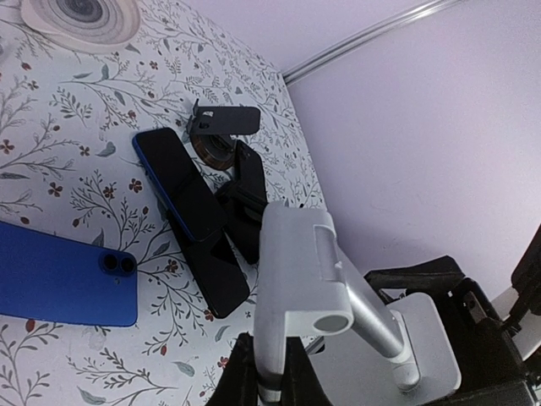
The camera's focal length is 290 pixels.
So how far away from us is the point at x=131, y=38 in this picture? 311 mm
Say which is more distant from the camera: the point at x=91, y=241 or the stand at pixel x=304, y=280. the point at x=91, y=241
Find the depth of the point at x=143, y=244. 275 mm
How far does the point at x=280, y=150 lie from the point of view of this shot? 626 mm
How much distance separates the camera from the point at x=405, y=277? 157 mm
